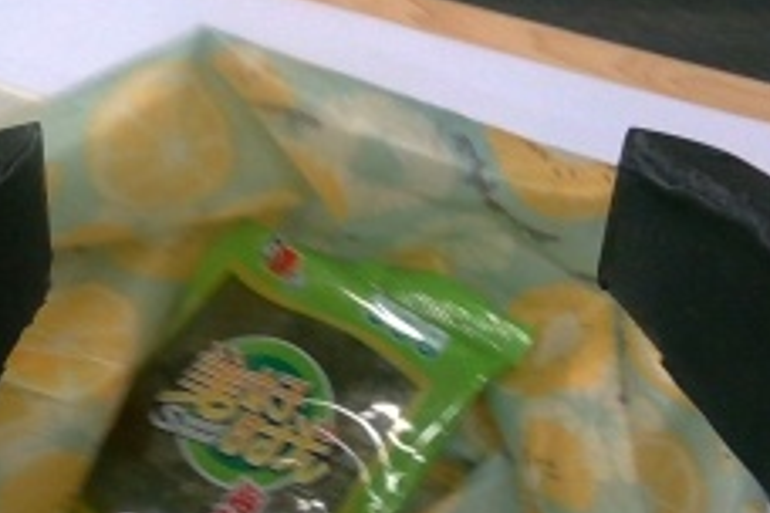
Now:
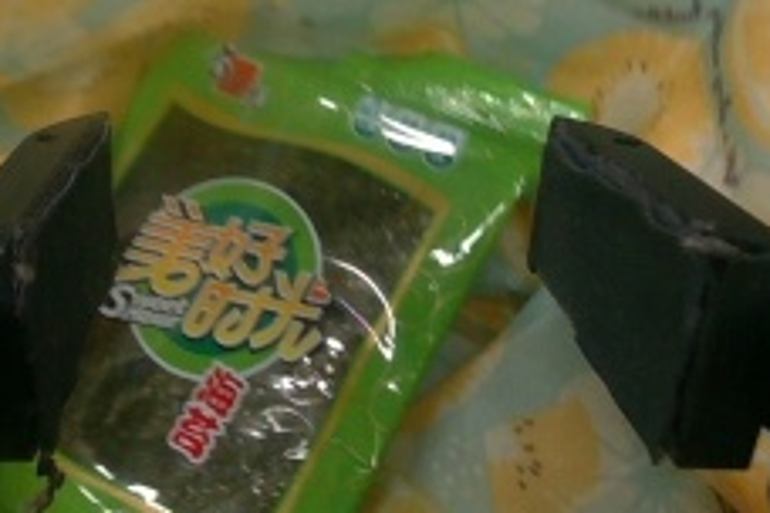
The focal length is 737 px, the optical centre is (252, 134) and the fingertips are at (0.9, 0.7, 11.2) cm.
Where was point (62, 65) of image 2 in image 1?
[164, 230]
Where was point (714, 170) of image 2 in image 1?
[611, 393]
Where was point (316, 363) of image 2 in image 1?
[321, 488]
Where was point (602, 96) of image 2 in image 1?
[543, 324]
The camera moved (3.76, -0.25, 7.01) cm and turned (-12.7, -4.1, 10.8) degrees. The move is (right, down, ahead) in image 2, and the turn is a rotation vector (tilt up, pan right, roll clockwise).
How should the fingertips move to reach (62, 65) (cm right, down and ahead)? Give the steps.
Match in image 1: (164, 230)
Lens distortion: small
With the camera's turn undone = (164, 230) rotated by (12.7, 4.1, -10.8) degrees = (221, 76)
Disparity in x = 221 - 62 = 159 px
Pixels from centre = 221 - 252 = -31 px
Depth = (focal length * move right - pixels from centre * move ahead) / disparity = (737 * 3.76 - (-31) * 7.01) / 159 = (2771.12 - (-217.31)) / 159 = 2988.43 / 159 = 18.8 cm
Right of the camera = (x - centre x) * depth / focal length = (62 - 252) * 18.8 / 737 = -4.8 cm
Down from the camera = (y - centre y) * depth / focal length = (65 - 134) * 18.8 / 737 = -1.8 cm
Offset = (right, down, depth) - fingertips = (-4.8, -1.8, 18.8) - (0.9, 0.7, 11.2) = (-5.7, -2.5, 7.6) cm
Between the fingers? no
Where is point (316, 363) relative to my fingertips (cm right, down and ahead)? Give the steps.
Match in image 1: (321, 488)
Lens distortion: small
With the camera's turn undone = (321, 488) rotated by (12.7, 4.1, -10.8) degrees = (414, 285)
Disparity in x = 414 - 316 = 98 px
Pixels from centre = 414 - 252 = 162 px
Depth = (focal length * move right - pixels from centre * move ahead) / disparity = (737 * 3.76 - 162 * 7.01) / 98 = (2771.12 - 1135.62) / 98 = 1635.5 / 98 = 16.7 cm
Right of the camera = (x - centre x) * depth / focal length = (316 - 252) * 16.7 / 737 = 1.5 cm
Down from the camera = (y - centre y) * depth / focal length = (363 - 134) * 16.7 / 737 = 5.2 cm
Offset = (right, down, depth) - fingertips = (1.5, 5.2, 16.7) - (0.9, 0.7, 11.2) = (0.6, 4.5, 5.5) cm
Between the fingers? no
